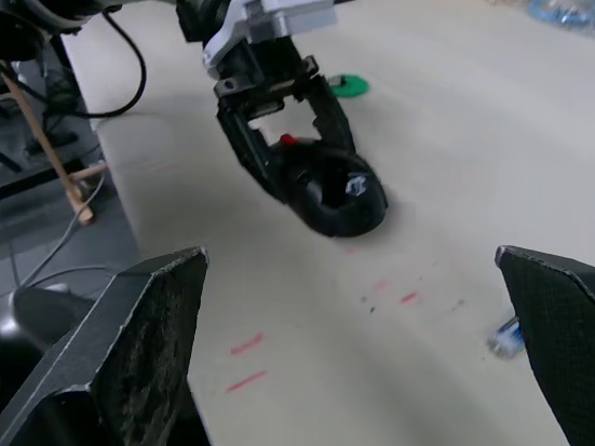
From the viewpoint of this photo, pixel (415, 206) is 31.2 cm away.
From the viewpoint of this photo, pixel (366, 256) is 28.3 cm away.
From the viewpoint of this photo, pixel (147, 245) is 30.8 cm away.
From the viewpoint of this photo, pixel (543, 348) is 8.1 cm away.
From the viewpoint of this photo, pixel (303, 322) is 25.0 cm away.
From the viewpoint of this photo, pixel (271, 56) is 27.5 cm away.
